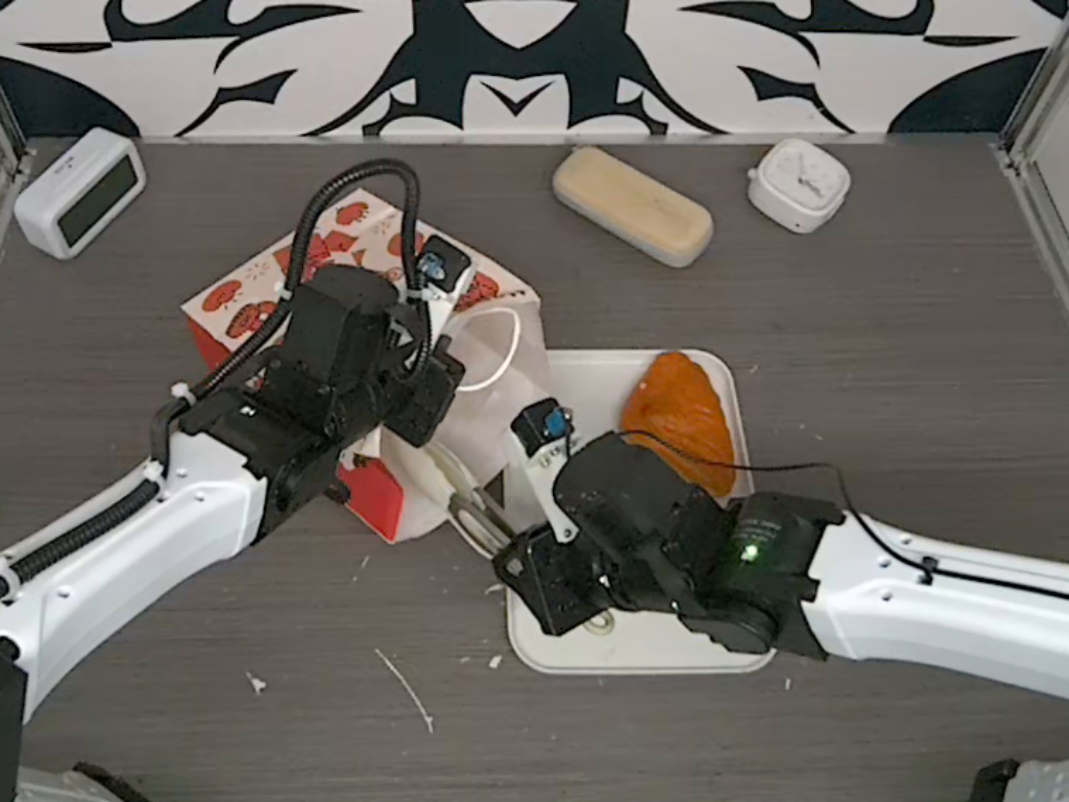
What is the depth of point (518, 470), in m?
0.746
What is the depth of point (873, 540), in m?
0.560
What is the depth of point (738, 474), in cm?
94.5
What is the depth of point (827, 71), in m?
1.211
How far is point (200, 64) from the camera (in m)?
1.195
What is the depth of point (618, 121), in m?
1.265
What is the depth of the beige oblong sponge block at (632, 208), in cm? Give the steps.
Endpoints: (556, 164), (708, 251)
True size: about 18.9 cm
Size in pixels = sqrt((708 - 556)^2 + (251 - 164)^2) = 175 px
Focal length: about 1070 px
Depth = focal length * true size / size in pixels = 1070 * 18.9 / 175 = 115.6 cm
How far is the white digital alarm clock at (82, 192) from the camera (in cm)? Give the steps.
Endpoints: (32, 242), (132, 143)
True size: about 14.5 cm
Size in pixels = sqrt((132 - 32)^2 + (242 - 143)^2) = 141 px
Depth = focal length * true size / size in pixels = 1070 * 14.5 / 141 = 110.0 cm
